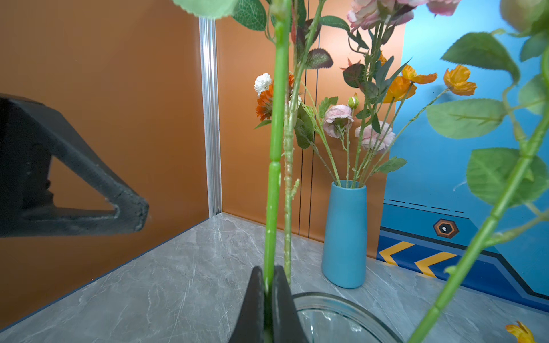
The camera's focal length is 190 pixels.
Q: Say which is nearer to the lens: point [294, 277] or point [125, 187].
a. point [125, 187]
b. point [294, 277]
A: a. point [125, 187]
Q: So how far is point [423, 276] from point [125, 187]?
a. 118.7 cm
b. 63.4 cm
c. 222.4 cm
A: b. 63.4 cm
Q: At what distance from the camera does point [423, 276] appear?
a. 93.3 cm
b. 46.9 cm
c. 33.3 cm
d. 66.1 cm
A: b. 46.9 cm
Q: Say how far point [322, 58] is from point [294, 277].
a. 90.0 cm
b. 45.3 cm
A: b. 45.3 cm
